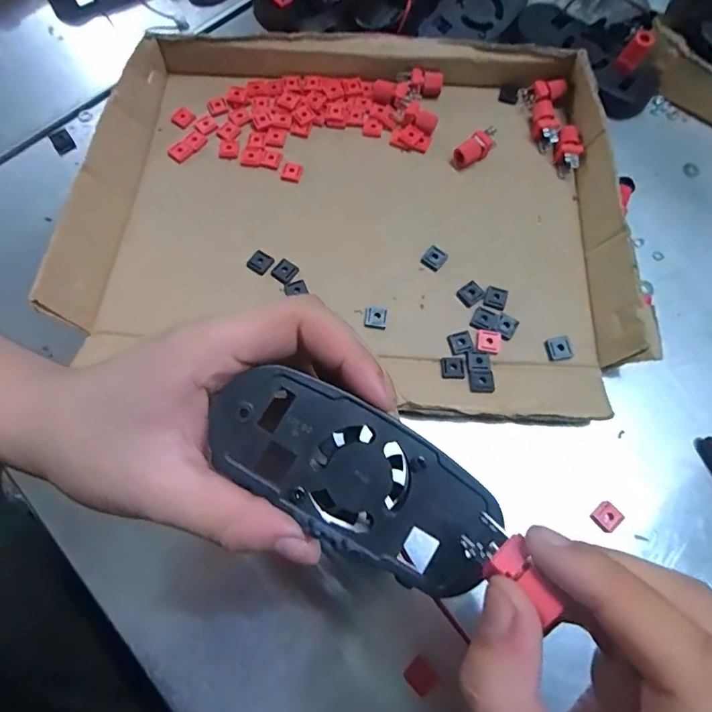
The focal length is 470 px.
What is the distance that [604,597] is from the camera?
0.399ft

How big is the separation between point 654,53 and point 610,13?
0.179ft

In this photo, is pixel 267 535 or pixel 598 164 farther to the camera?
pixel 598 164

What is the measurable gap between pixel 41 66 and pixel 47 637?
17.97 inches

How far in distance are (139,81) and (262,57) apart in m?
0.09

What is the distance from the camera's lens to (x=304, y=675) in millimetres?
243

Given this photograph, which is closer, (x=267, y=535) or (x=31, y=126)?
(x=267, y=535)

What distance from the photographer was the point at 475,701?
0.13 metres

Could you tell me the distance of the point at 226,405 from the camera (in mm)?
170

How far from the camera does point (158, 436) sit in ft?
0.55

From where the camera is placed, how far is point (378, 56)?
1.117 feet

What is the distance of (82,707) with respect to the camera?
15.08 inches

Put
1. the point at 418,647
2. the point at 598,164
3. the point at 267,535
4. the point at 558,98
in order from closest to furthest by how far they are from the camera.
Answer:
the point at 267,535 < the point at 418,647 < the point at 598,164 < the point at 558,98

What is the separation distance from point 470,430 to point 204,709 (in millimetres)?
201

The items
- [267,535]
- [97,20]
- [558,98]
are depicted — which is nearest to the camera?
[267,535]

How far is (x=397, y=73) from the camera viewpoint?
1.134 feet

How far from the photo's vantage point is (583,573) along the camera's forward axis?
126 mm

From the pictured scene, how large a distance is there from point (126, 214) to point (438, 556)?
0.28 metres

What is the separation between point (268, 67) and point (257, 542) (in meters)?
0.34

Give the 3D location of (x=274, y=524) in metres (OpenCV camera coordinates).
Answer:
(-0.028, 0.057, 0.161)

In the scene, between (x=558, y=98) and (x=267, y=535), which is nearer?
(x=267, y=535)

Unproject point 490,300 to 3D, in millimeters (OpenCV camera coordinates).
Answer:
(84, -35, 295)

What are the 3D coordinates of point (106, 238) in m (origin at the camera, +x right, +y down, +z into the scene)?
(-0.152, -0.072, 0.288)
